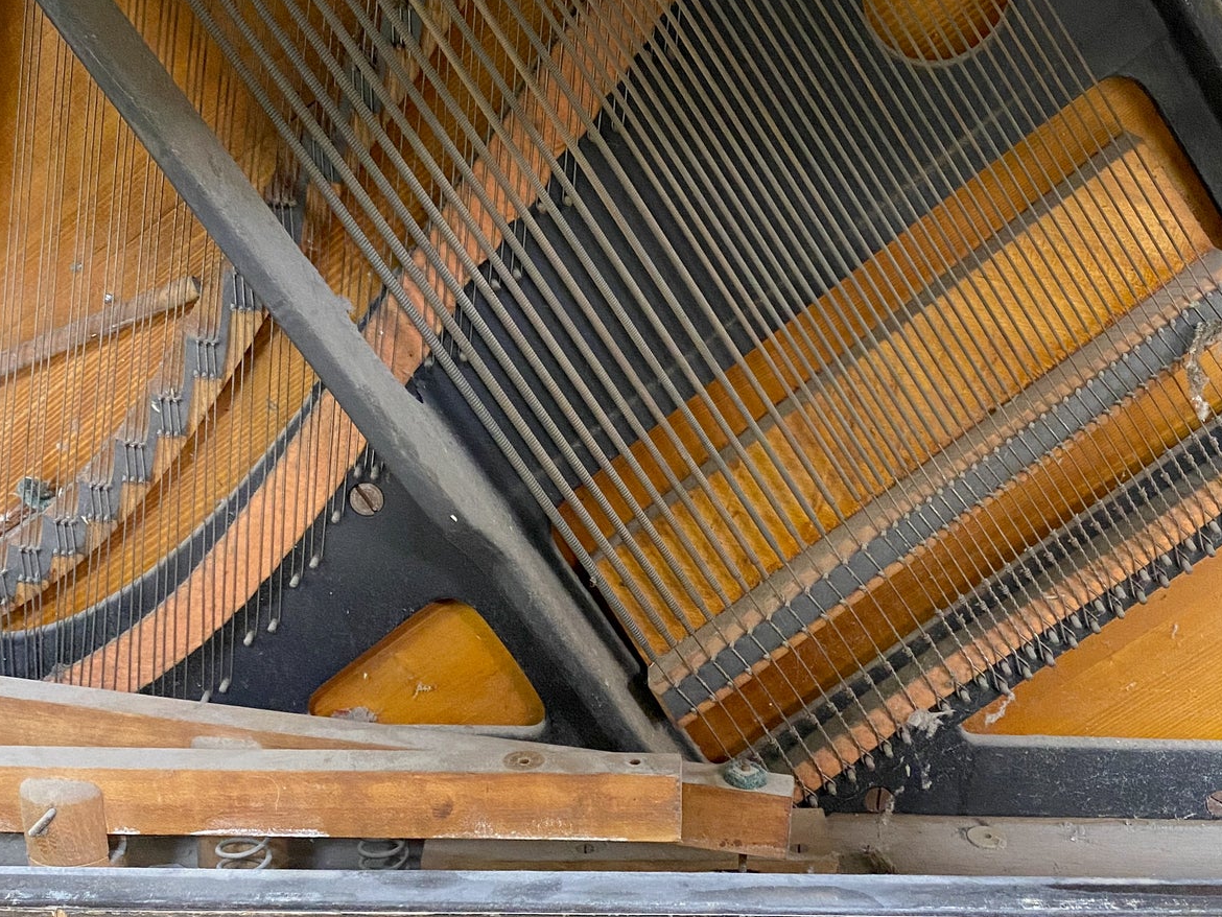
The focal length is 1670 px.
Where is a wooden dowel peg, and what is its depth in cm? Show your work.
Location: (65, 823)
Opposite edges: (32, 779), (95, 867)
Size in the image = √((95 - 32)² + (867 - 779)²) = 108 px
Physical size ≈ 6.3 cm
Depth = focal length × physical size / size in the image = 1670 × 6.3 / 108 = 97.4 cm
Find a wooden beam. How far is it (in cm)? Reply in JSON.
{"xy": [66, 338], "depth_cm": 120.7}
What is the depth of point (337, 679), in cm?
121.2
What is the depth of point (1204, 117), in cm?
119.4
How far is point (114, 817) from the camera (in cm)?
102.0
